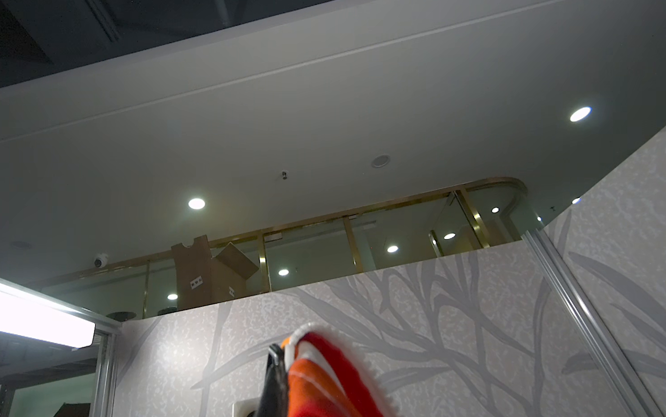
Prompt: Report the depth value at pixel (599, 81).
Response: Depth: 2.16 meters.

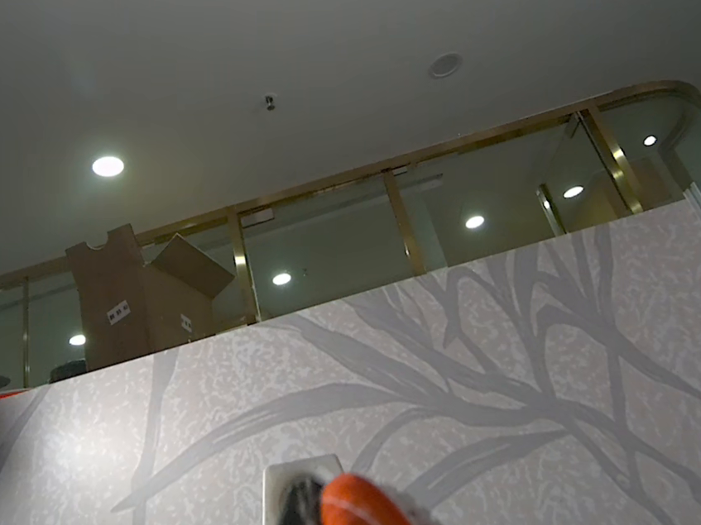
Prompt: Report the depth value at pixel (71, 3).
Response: Depth: 1.45 meters.

